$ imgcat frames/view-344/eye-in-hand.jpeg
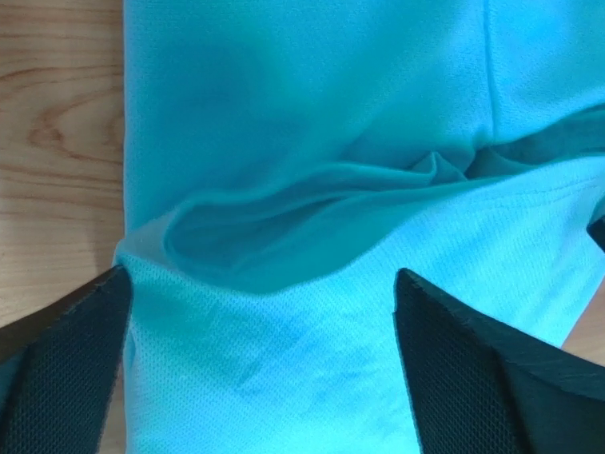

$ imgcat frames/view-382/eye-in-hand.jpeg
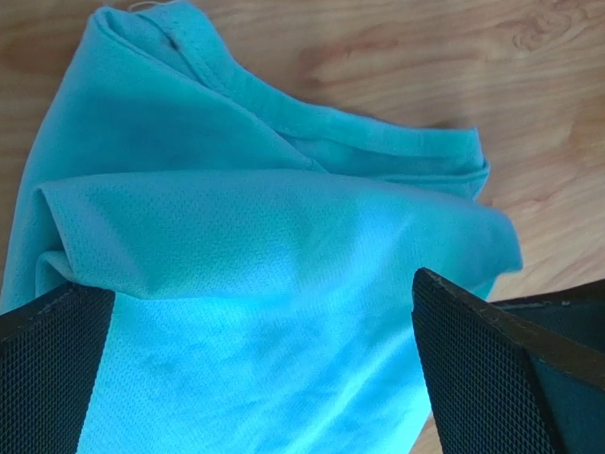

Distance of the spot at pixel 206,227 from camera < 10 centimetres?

No

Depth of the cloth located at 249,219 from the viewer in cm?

15.2

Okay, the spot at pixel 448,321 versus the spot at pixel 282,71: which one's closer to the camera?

spot at pixel 448,321

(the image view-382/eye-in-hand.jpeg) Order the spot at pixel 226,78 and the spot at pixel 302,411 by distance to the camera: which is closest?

spot at pixel 226,78

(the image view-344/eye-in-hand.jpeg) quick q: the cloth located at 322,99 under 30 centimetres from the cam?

Yes

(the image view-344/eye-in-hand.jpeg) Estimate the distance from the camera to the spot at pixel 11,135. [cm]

13.4

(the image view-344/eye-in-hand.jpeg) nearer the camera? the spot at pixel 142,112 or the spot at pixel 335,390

spot at pixel 142,112

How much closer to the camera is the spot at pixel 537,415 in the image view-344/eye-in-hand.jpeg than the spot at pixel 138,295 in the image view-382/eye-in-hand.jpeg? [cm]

6.1

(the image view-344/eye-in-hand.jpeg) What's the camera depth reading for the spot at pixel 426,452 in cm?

12.1

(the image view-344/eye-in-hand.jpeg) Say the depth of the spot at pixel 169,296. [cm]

15.2

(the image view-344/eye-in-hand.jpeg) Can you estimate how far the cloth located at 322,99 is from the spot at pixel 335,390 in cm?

11.5

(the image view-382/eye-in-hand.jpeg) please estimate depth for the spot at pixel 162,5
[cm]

15.4

